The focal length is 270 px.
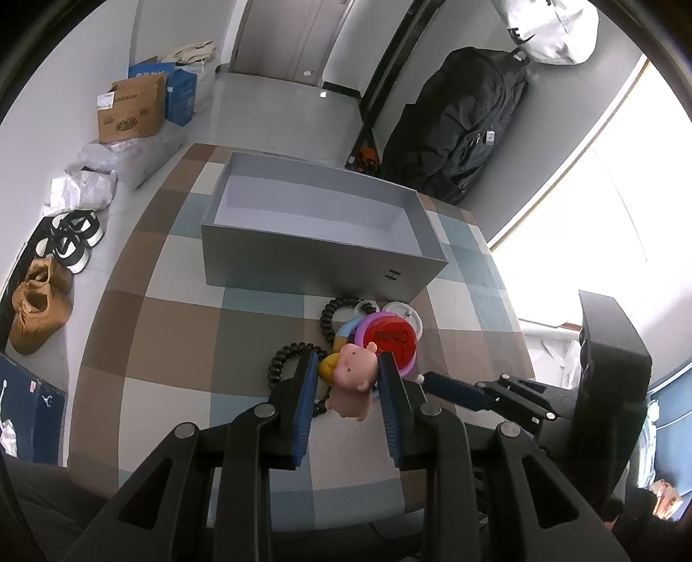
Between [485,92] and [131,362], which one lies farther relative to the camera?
[485,92]

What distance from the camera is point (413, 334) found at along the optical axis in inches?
7.44

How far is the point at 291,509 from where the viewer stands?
0.123 metres

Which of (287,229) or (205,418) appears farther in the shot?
(287,229)

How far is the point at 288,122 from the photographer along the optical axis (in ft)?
4.133

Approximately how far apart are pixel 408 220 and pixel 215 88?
2.016m

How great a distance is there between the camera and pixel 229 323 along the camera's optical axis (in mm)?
178

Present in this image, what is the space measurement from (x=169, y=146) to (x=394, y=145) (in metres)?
0.857

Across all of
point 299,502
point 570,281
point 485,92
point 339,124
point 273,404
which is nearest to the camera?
point 273,404

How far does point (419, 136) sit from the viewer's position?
1.594 feet

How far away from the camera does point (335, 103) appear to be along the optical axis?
5.622 ft

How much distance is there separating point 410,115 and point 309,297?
57.1cm

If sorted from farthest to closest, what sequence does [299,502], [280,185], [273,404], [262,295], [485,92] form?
[485,92] → [280,185] → [262,295] → [299,502] → [273,404]

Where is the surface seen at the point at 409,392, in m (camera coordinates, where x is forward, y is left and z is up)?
(0.089, -0.023, -0.035)

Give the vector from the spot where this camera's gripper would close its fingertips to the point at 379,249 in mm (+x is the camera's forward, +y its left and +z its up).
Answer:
(47, -23, 65)

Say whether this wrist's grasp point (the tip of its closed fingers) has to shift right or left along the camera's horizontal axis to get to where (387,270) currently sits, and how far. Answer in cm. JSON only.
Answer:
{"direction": "right", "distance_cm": 3.2}

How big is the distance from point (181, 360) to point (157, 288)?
0.062 metres

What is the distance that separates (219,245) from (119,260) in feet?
0.356

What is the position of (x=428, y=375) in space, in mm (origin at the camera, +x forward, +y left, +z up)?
(193, -65, -62)

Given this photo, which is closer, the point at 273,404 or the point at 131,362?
the point at 273,404

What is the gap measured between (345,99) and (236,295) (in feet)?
7.845

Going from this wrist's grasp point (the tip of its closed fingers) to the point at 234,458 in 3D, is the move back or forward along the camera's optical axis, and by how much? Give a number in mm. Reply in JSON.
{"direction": "back", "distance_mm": 75}

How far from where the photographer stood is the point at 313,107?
59.40 inches

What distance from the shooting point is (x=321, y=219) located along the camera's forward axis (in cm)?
26.5

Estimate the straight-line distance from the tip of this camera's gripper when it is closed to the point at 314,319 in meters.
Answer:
0.080

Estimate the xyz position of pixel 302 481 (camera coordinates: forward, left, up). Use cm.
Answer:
(13.6, 2.7, -11.7)

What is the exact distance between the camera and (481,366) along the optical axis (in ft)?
0.779
